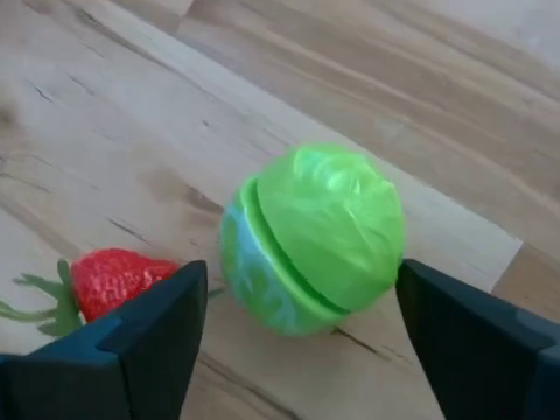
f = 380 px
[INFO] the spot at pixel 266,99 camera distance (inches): 5
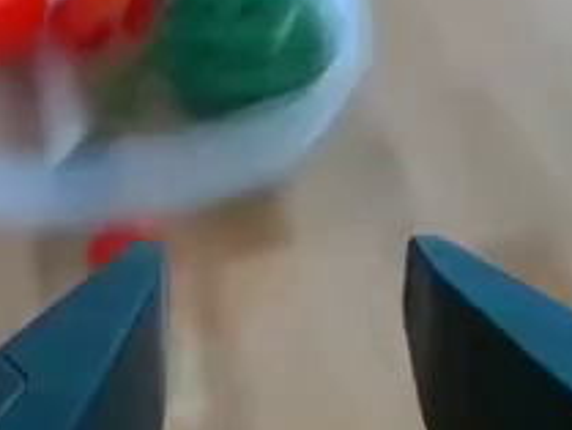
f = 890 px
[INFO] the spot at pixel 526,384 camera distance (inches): 3
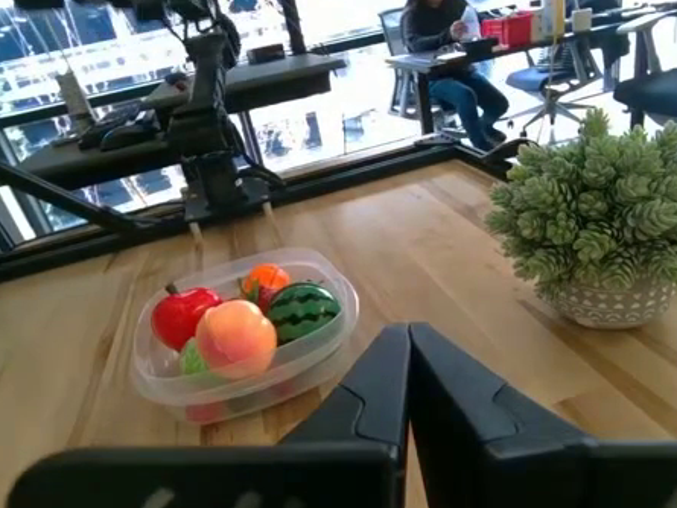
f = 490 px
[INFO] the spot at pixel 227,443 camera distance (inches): 13
